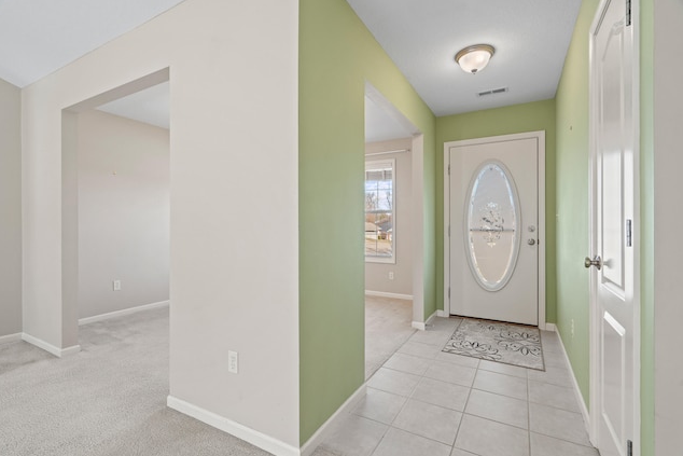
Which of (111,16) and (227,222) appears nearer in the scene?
(227,222)

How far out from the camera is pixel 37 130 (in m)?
3.12

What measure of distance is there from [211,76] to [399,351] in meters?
2.61

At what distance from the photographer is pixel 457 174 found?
160 inches

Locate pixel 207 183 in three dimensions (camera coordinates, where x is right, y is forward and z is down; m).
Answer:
(-0.77, 1.93, -0.26)

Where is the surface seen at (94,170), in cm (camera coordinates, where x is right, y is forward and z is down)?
(-295, 399, -68)

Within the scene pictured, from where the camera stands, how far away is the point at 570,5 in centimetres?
211

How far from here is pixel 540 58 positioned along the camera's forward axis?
275 centimetres

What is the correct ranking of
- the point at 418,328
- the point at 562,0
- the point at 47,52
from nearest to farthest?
the point at 562,0 < the point at 47,52 < the point at 418,328

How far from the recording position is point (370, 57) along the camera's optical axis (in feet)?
7.84

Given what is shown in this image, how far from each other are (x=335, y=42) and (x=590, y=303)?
2.00 m

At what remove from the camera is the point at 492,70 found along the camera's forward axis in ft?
9.75

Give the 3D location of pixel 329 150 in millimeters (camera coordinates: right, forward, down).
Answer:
(-69, 1873, -434)

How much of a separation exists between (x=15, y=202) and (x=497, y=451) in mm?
4464

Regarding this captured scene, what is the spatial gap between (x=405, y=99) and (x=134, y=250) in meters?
3.86

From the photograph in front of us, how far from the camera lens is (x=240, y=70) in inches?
70.3

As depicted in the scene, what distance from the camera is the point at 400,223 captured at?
17.3ft

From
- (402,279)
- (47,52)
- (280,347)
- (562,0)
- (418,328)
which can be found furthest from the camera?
(402,279)

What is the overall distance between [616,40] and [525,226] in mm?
2695

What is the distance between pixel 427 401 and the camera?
2.19 meters

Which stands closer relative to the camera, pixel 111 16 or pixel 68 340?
pixel 111 16

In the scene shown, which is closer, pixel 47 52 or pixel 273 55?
pixel 273 55

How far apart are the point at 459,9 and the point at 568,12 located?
2.33 feet
